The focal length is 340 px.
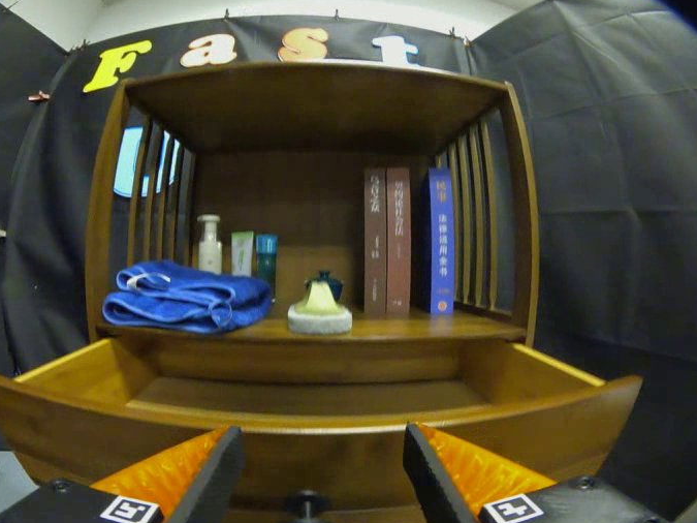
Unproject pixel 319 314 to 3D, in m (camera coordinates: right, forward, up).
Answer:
(-0.031, 0.359, -0.065)

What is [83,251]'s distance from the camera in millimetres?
921

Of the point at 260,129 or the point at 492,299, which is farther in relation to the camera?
the point at 260,129

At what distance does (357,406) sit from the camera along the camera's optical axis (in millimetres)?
390

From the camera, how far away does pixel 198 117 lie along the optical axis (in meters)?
0.49

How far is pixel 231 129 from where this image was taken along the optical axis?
55.9cm

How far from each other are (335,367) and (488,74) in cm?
139.3

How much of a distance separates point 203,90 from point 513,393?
2.006ft

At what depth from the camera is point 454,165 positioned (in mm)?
605

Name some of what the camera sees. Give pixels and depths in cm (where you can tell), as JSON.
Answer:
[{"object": "pulled-out brown wooden drawer", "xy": [310, 443]}, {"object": "folded blue towel", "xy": [185, 299], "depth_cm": 34.2}, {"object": "desk", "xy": [404, 330], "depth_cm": 38.6}]

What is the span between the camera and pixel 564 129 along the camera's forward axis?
80.4 cm

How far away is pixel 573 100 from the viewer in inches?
29.56

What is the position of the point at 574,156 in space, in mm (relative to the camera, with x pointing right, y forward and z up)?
(657, 777, 367)

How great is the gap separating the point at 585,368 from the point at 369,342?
73.4 cm

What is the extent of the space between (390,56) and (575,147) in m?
0.83

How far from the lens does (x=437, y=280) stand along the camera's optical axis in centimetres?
52.8

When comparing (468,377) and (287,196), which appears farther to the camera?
(287,196)

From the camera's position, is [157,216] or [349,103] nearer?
[349,103]
